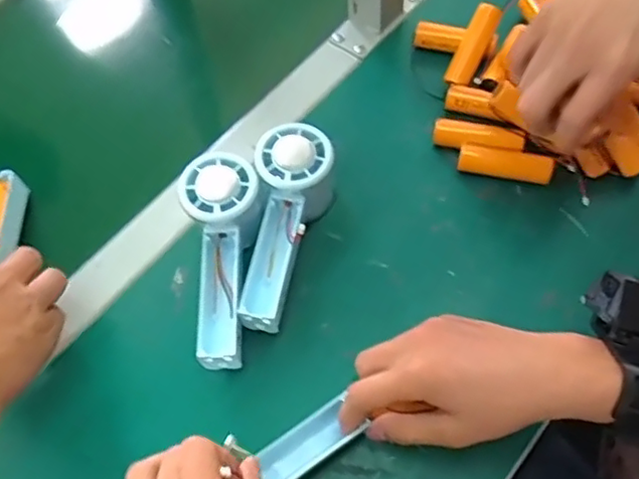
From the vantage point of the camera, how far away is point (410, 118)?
0.535m

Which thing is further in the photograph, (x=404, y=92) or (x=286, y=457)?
(x=404, y=92)

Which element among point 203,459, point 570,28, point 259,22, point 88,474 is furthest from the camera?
point 259,22

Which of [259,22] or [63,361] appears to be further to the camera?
[259,22]

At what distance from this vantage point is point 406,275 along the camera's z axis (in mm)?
467

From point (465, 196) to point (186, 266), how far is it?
22.7 cm

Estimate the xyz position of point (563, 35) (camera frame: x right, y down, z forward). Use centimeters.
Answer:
(15.3, -12.8, 39.1)

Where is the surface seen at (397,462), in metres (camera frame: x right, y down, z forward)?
(0.052, 0.147, 0.409)

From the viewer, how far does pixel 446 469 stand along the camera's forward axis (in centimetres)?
40.4

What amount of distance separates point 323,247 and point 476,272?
4.63 inches

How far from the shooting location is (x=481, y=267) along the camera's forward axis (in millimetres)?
469

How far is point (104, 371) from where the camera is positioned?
46.4 centimetres

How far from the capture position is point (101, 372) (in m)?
0.464

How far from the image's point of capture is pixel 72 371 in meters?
0.466

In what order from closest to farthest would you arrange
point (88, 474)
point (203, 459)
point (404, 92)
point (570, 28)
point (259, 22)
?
point (203, 459)
point (570, 28)
point (88, 474)
point (404, 92)
point (259, 22)

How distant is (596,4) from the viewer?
383mm

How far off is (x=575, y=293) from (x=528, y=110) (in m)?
0.145

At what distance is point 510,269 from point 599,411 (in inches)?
5.40

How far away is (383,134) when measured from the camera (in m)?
0.536

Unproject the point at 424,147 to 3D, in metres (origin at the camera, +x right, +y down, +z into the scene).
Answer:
(0.088, -0.077, 0.521)

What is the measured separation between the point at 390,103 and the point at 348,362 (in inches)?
9.29

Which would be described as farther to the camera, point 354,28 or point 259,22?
point 259,22

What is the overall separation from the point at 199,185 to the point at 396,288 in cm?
16.4
